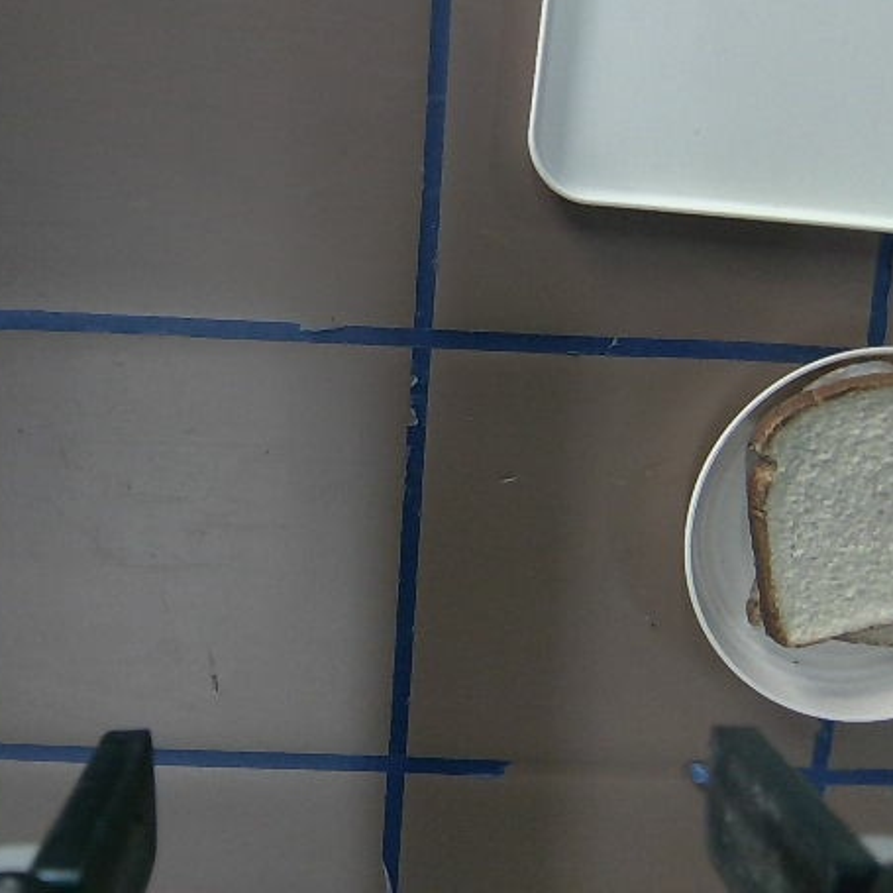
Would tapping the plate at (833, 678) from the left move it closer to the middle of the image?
No.

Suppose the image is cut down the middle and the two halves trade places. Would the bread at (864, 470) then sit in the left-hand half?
Yes.

